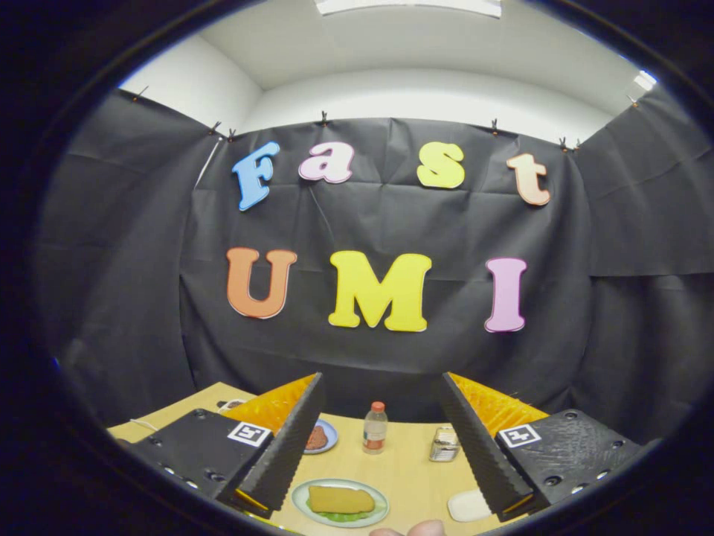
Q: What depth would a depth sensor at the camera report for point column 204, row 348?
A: 89.2 cm.
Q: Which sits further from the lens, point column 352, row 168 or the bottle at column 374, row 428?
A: Point column 352, row 168.
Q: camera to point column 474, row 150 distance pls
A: 82.1 cm.
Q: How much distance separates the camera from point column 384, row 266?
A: 85.7 cm.
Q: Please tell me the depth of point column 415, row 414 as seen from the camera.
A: 75.8 cm.
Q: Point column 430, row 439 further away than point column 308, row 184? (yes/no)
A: No.
